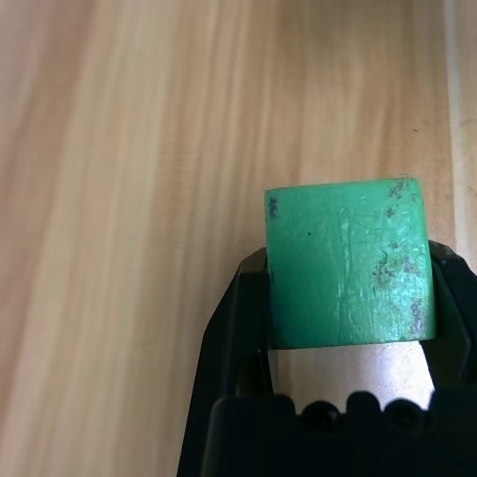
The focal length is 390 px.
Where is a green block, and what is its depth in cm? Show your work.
Location: (350, 268)
Opposite edges: (268, 268), (429, 257)
Apparent size = sqrt((429 - 268)**2 + (268 - 257)**2) = 161 px
True size ~ 4.0 cm
Depth = focal length * true size / apparent size = 390 * 4.0 / 161 = 9.7 cm
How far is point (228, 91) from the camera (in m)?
0.227
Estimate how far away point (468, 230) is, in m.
0.198
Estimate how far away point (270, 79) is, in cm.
22.7
